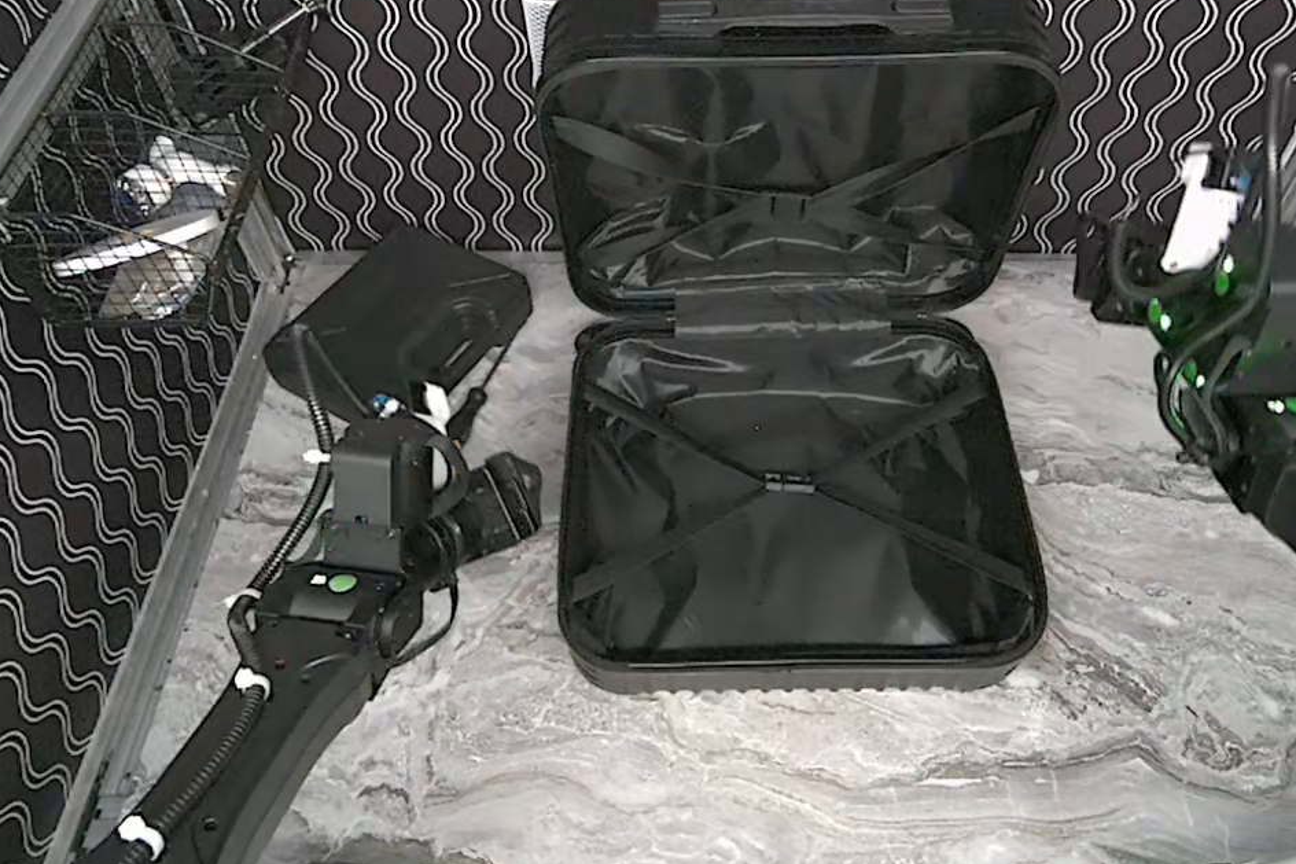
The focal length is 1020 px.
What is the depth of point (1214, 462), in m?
0.625
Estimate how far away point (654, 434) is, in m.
0.974
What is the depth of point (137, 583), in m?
0.990
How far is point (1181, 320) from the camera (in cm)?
71.0
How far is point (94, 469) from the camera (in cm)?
91.5
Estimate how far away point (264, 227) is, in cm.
120.2
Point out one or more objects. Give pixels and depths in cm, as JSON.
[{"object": "black wire basket", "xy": [116, 184], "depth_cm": 85.5}, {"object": "silver items in basket", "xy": [155, 256], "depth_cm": 74.9}]
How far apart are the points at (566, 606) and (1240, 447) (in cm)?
51.6
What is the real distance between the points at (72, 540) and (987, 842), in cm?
80.4
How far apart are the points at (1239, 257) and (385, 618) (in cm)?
55.4
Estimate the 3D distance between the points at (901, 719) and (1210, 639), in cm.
29.9
